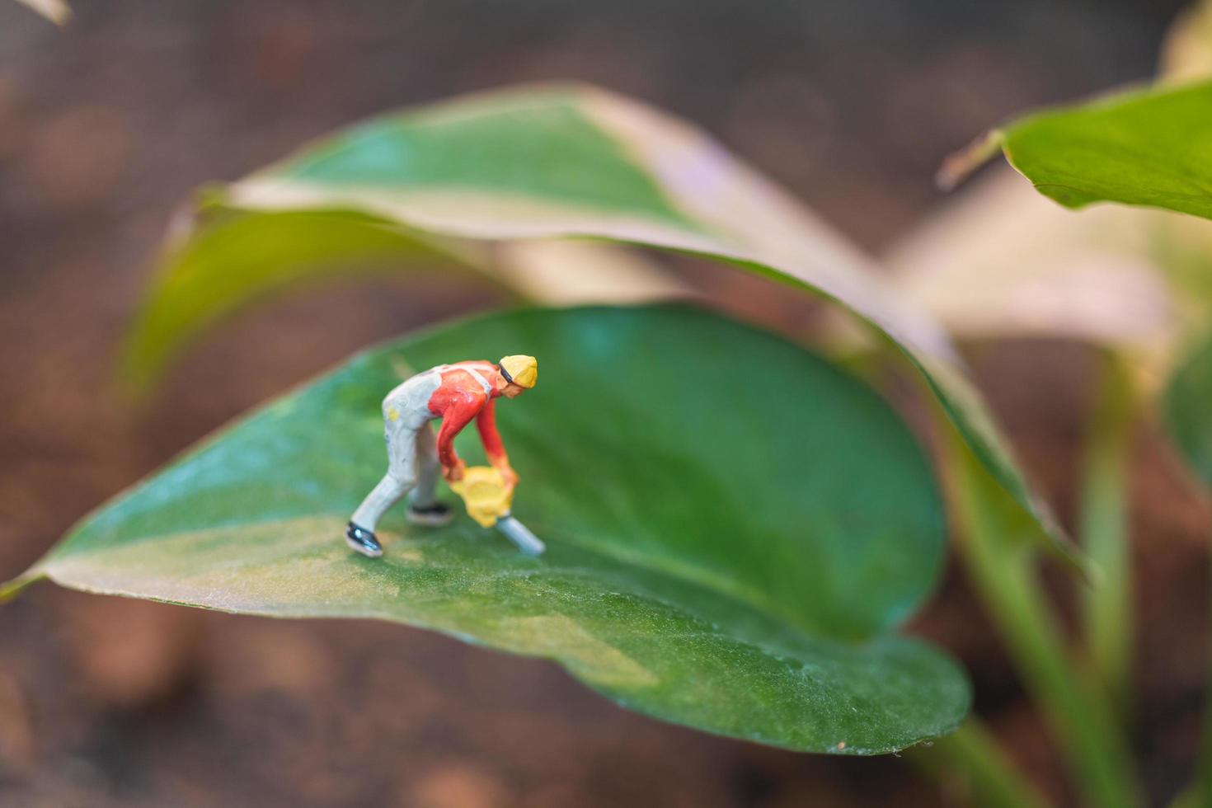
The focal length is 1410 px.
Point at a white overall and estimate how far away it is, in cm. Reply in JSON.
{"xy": [410, 446], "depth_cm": 8.3}
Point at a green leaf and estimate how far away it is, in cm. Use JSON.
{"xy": [629, 503], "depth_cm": 9.7}
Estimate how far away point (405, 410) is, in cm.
8.3
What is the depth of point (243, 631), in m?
0.15
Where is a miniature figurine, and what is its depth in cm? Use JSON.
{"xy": [430, 453], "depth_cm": 8.5}
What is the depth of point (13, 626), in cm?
13.6
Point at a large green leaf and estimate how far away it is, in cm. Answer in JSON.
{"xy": [575, 195], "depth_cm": 11.2}
